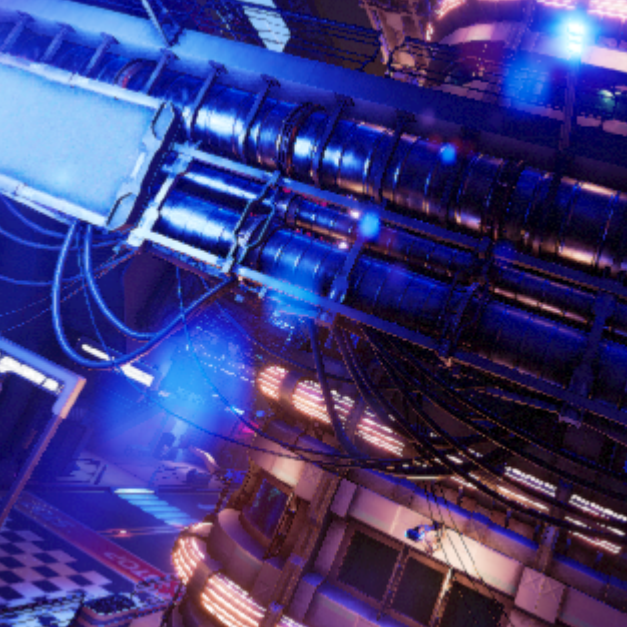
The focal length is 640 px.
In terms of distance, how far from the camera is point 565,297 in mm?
12647

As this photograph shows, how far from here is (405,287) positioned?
516 inches

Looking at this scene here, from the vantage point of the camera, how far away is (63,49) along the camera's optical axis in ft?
56.4

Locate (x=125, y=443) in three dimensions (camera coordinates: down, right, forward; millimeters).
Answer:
(8955, -13416, 53195)

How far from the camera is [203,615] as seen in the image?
1810 centimetres

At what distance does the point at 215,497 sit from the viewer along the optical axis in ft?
173

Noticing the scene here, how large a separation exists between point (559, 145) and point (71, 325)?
32.7 m

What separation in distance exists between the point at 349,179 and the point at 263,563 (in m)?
9.04

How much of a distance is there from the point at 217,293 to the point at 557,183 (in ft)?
26.4

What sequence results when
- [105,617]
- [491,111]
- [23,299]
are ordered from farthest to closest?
1. [23,299]
2. [105,617]
3. [491,111]

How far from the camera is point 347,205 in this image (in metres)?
13.7

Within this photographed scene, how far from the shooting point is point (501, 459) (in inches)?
507

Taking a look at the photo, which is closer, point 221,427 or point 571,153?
point 571,153

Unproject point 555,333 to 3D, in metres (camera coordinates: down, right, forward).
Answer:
(0.38, 4.62, 11.94)

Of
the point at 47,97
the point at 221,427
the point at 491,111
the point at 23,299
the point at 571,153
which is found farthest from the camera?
the point at 221,427

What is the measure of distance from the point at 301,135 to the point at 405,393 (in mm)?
5964

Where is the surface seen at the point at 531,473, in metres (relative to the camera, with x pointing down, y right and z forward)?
(3.59, 5.06, 15.10)

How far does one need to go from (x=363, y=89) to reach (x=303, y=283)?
4418 millimetres

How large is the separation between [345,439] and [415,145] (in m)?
6.14

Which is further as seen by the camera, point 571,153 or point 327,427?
point 327,427

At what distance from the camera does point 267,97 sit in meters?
14.9

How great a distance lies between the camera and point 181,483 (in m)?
51.6

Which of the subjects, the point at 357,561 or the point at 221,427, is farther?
the point at 221,427
